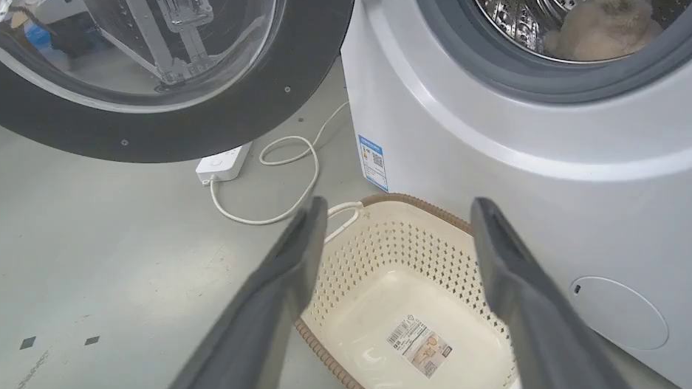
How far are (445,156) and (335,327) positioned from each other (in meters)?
0.305

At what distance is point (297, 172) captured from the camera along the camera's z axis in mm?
874

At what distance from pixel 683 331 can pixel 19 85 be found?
74.6 centimetres

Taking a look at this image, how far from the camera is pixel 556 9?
616mm

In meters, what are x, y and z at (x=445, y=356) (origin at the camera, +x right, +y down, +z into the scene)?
(0.139, 0.226, 0.492)

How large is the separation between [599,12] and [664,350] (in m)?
0.411

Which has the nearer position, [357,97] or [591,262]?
[591,262]

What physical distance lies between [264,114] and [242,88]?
45mm

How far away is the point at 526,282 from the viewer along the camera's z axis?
0.074 m

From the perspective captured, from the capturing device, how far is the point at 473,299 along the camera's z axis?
1.688ft

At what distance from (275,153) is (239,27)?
59.5 centimetres

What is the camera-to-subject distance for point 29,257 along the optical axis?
0.817 meters

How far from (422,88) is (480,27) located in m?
0.107

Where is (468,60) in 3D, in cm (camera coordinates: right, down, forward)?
(14.6, -16.1, 41.4)

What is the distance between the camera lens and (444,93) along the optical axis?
47.2 cm

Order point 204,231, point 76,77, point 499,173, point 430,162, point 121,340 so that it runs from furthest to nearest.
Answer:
point 204,231 → point 121,340 → point 430,162 → point 499,173 → point 76,77

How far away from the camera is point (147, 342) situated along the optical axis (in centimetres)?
60.8

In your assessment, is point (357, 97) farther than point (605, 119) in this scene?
Yes

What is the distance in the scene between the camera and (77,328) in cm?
65.2

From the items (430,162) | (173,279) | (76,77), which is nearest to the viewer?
(76,77)

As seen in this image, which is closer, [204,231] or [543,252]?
[543,252]

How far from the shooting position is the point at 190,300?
65.6 centimetres

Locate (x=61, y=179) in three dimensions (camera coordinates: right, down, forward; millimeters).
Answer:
(-761, -40, 1036)
